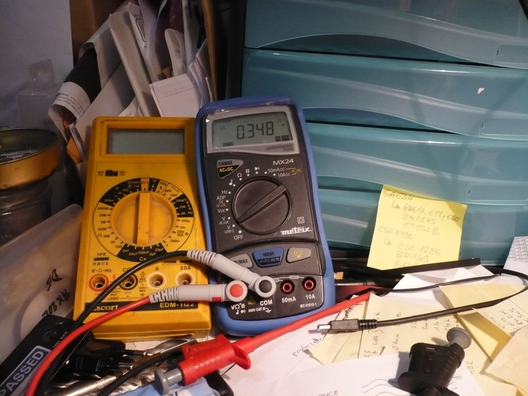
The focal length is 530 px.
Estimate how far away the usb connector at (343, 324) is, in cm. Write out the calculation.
Endpoints: (317, 328), (377, 323)
Physical span ≈ 4.2 cm
Span in the image = √((377 − 317)² + (328 − 323)²) = 60 px
Distance = focal length × physical span ÷ span in the image = 530 × 4.2 ÷ 60 = 37.1 cm
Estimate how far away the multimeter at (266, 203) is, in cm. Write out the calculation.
Endpoints: (243, 97), (271, 330)
Physical span ≈ 17.4 cm
Span in the image = √((271 − 243)² + (330 − 97)²) = 235 px
Distance = focal length × physical span ÷ span in the image = 530 × 17.4 ÷ 235 = 39.2 cm
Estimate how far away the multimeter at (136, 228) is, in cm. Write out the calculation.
Endpoints: (143, 117), (142, 340)
Physical span ≈ 16.9 cm
Span in the image = √((143 − 142)² + (340 − 117)²) = 223 px
Distance = focal length × physical span ÷ span in the image = 530 × 16.9 ÷ 223 = 40.2 cm
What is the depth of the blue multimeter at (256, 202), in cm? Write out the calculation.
Endpoints: (247, 98), (274, 329)
Physical span ≈ 17.2 cm
Span in the image = √((274 − 247)² + (329 − 98)²) = 233 px
Distance = focal length × physical span ÷ span in the image = 530 × 17.2 ÷ 233 = 39.1 cm
